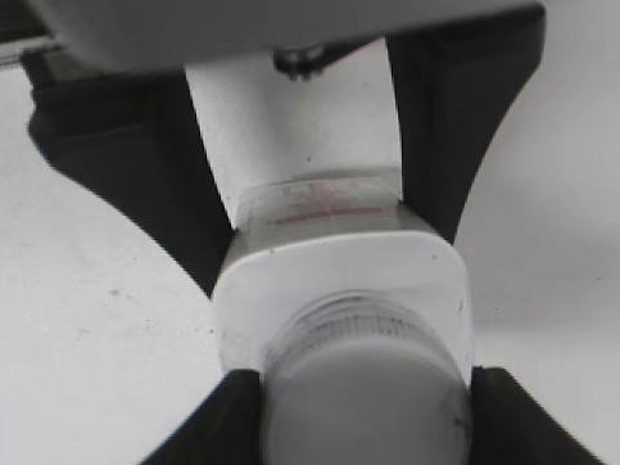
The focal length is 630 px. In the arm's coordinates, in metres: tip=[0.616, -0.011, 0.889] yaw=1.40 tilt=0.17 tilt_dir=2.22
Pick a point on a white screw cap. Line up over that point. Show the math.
White screw cap: at (361, 443)
Going straight down, the gripper lands at: (367, 417)
Gap right in the picture: about -0.002 m
Gap up in the picture: about -0.001 m
Picture right, in the arm's axes = (cos(yaw), sin(yaw)) = (cos(1.40), sin(1.40)) = (0.170, 0.985)
Picture up, in the arm's axes = (-sin(yaw), cos(yaw)) = (-0.985, 0.170)
Move = gap right * picture right + gap up * picture up = -0.002 * (0.170, 0.985) + (-0.001) * (-0.985, 0.170) = (0.001, -0.002) m
Target = tip + move = (0.616, -0.011) + (0.001, -0.002) = (0.617, -0.013) m
Distance to move = sqrt(0.001^2 + (-0.002)^2) = 0.002 m
Lined up already (within 0.02 m)? 0.002 < 0.02, so yes
